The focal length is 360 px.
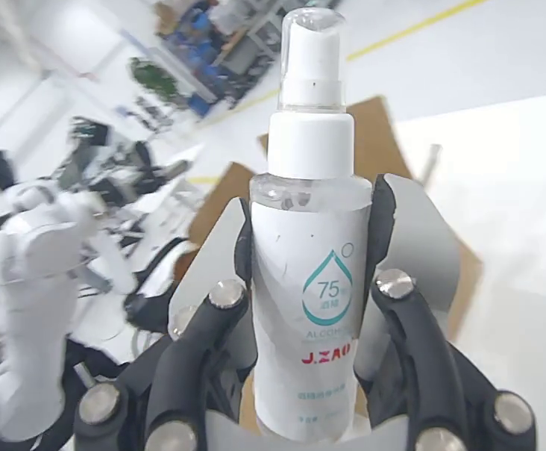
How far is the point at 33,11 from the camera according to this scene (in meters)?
6.486

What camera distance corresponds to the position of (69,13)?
6582 millimetres

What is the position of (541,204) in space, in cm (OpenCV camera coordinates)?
(35.0, -2.6, 42.9)

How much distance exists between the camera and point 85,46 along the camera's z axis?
22.377 feet

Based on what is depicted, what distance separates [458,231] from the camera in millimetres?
514

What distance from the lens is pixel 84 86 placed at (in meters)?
7.026

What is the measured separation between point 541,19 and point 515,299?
1.847 metres

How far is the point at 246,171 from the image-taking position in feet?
2.079

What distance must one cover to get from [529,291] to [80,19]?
27.226ft

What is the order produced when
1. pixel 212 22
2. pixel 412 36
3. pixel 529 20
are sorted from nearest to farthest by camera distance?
pixel 529 20, pixel 412 36, pixel 212 22

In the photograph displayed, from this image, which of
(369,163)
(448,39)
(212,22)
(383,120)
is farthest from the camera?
(212,22)

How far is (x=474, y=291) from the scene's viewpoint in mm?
442

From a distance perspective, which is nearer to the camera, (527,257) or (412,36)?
(527,257)

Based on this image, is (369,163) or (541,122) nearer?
(369,163)

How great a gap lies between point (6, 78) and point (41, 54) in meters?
0.723

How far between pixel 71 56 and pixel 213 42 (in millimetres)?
2849

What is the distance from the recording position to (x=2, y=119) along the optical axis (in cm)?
647.6

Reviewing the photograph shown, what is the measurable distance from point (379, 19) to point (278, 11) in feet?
8.263

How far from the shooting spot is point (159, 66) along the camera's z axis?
252.26 inches

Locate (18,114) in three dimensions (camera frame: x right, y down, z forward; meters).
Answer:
(-4.531, -1.953, 6.598)

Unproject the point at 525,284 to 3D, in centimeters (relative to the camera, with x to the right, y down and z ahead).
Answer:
(29.8, 7.3, 39.5)

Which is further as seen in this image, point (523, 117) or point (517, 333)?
point (523, 117)

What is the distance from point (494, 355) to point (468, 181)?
28.4cm
